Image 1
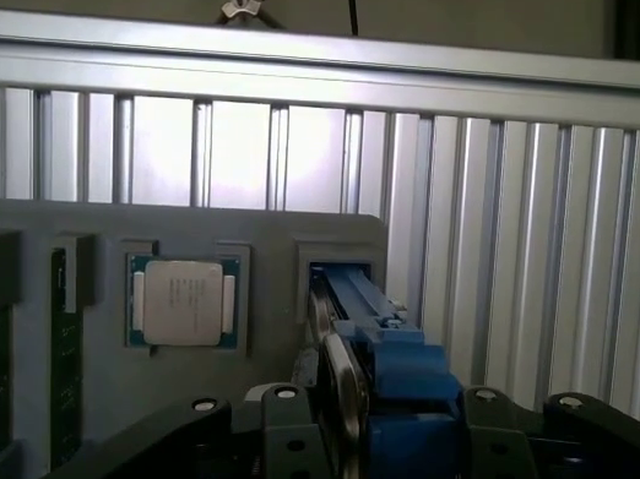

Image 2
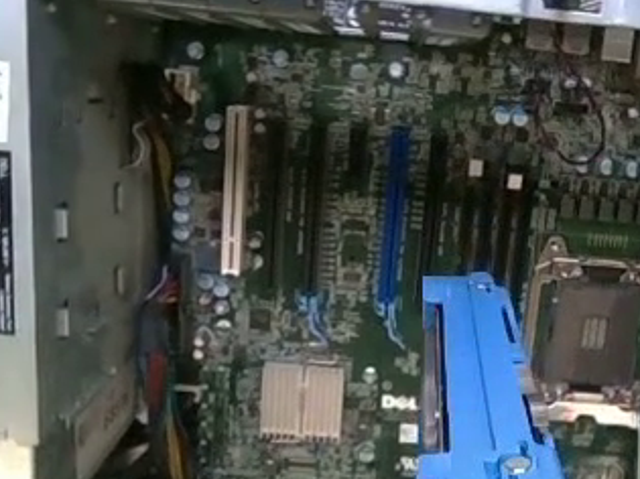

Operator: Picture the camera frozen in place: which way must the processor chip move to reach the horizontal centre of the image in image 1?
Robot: right
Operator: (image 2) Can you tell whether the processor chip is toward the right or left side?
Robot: right
